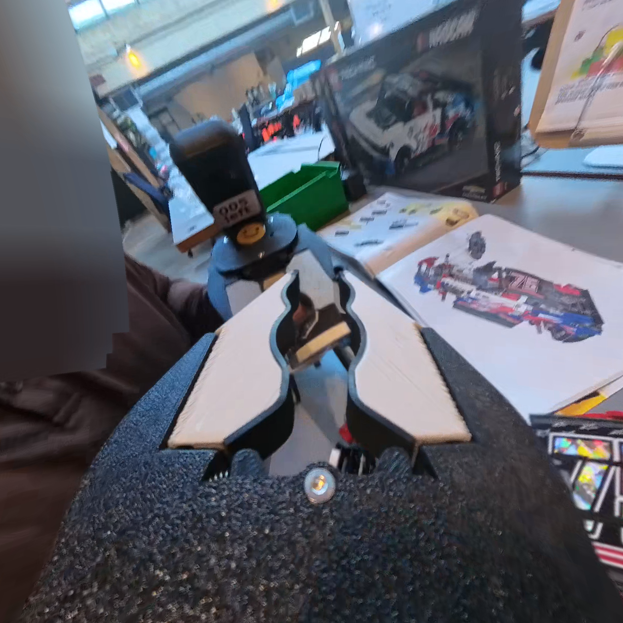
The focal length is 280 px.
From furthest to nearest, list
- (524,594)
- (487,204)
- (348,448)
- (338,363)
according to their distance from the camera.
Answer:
(487,204) > (338,363) > (348,448) > (524,594)

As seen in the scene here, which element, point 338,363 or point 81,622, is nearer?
point 81,622

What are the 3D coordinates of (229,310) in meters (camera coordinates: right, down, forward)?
(-0.056, -0.001, 0.199)

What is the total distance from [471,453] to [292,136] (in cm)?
452.1

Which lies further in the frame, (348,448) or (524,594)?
(348,448)

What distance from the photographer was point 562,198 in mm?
380

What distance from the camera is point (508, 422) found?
0.07 metres

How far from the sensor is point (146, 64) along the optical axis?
4.78m

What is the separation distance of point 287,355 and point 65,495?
0.602ft

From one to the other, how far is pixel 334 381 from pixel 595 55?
0.50 m

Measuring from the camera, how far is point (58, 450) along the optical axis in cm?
21.1

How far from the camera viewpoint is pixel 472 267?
347 millimetres

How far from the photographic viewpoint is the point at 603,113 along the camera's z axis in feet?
1.05

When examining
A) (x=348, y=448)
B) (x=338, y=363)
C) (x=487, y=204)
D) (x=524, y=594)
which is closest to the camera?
(x=524, y=594)

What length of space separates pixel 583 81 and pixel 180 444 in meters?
0.56

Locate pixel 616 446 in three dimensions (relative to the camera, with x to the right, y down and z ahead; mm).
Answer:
(151, 67, 137)

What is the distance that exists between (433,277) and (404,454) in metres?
0.34

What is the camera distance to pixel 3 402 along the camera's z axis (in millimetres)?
200

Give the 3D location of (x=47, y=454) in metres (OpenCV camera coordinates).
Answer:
(-0.181, 0.098, 0.206)

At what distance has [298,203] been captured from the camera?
604 mm

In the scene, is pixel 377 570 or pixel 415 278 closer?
pixel 377 570

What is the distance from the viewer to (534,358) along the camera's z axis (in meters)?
0.25

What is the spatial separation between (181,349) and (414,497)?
12.58 inches
